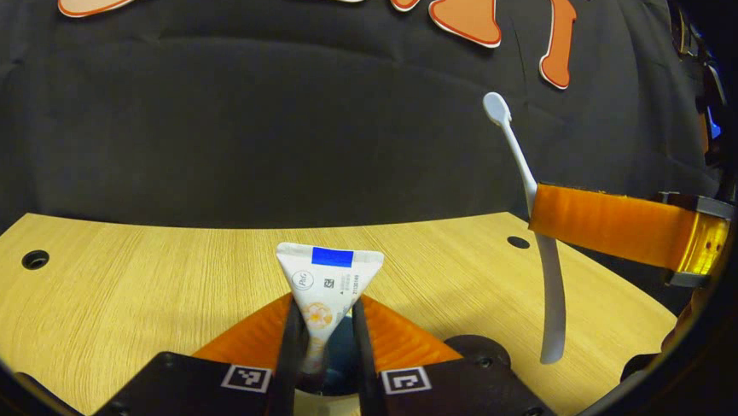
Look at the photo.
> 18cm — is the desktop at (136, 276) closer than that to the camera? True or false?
False.
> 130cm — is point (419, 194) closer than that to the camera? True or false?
True.
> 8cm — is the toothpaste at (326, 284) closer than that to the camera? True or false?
False.
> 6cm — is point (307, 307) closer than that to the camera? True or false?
False.
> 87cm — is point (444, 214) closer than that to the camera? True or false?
True.
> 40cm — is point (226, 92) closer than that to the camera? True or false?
True.
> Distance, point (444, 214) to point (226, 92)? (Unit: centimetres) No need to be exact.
Around 50cm.
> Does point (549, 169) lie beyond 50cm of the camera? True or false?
True.
